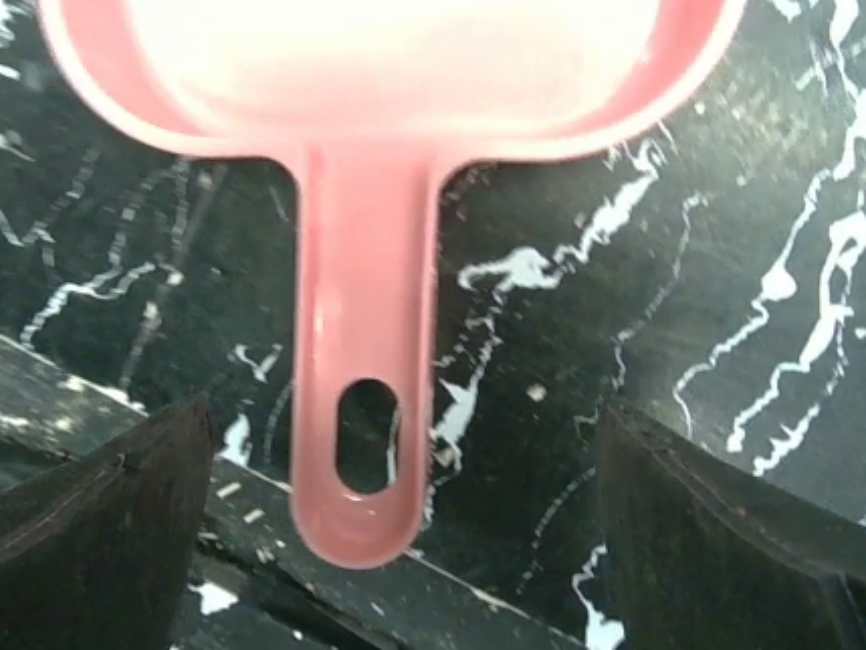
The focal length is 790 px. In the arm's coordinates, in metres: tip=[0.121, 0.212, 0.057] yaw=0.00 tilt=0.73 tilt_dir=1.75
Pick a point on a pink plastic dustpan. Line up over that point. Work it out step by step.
Pink plastic dustpan: pixel (376, 9)
Where the gripper would land: (417, 388)
Offset right in the picture ≈ -0.012 m
Offset up in the picture ≈ 0.083 m
Picture right, in the arm's axes = (cos(yaw), sin(yaw)) = (cos(0.00), sin(0.00)) = (1.000, 0.000)
Picture up, in the arm's axes = (-sin(yaw), cos(yaw)) = (0.000, 1.000)
Move = offset right × picture right + offset up × picture up = -0.012 × (1.000, 0.000) + 0.083 × (0.000, 1.000) = (-0.012, 0.083) m
Goal = tip + move = (0.121, 0.212) + (-0.012, 0.083) = (0.109, 0.295) m
Length of the move = √((-0.012)² + 0.083²) = 0.084 m
Lined up before the move (within 0.02 m)? 0.084 ≥ 0.02, so no
